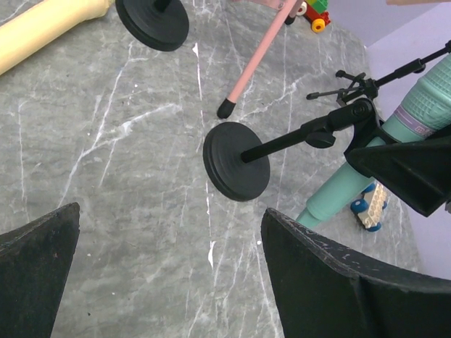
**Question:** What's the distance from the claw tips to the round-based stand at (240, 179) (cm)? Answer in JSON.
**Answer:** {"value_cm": 28.6}

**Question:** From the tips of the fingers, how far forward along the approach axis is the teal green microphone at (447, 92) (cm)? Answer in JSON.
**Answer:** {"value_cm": 12.3}

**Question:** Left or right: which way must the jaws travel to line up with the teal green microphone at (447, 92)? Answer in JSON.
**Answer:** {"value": "right"}

